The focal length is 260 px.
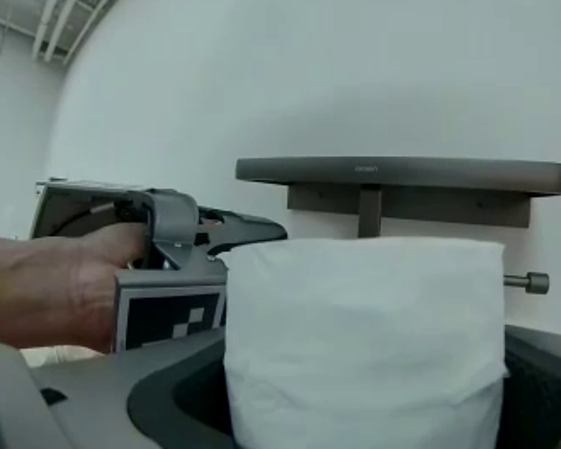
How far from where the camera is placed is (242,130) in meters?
0.400

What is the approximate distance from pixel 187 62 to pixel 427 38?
0.525m

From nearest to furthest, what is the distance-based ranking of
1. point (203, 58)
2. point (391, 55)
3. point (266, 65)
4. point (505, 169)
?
point (505, 169) → point (391, 55) → point (266, 65) → point (203, 58)

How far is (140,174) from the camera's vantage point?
25.07 inches

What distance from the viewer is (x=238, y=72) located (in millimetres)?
417

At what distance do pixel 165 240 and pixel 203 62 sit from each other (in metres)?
0.485

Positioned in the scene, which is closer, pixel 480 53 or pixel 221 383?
pixel 221 383

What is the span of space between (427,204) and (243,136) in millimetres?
291

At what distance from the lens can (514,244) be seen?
17.5 centimetres

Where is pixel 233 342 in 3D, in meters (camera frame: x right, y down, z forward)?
(-0.016, 0.038, 0.084)

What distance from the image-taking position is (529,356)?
0.047 m

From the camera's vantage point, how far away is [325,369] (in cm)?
6.8

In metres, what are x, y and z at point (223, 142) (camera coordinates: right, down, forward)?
(-0.099, -0.134, 0.428)

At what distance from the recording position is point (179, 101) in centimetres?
53.8

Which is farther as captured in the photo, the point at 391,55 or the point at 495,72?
the point at 391,55

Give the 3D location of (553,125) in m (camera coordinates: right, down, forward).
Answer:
(0.258, -0.095, 0.143)

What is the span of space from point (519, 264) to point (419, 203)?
120 millimetres

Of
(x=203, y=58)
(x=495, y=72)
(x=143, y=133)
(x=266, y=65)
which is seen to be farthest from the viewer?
(x=143, y=133)

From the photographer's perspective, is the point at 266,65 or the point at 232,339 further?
the point at 266,65

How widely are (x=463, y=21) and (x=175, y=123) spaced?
0.552 m

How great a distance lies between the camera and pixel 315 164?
202 millimetres

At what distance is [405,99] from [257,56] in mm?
275

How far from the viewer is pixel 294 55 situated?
0.341 metres
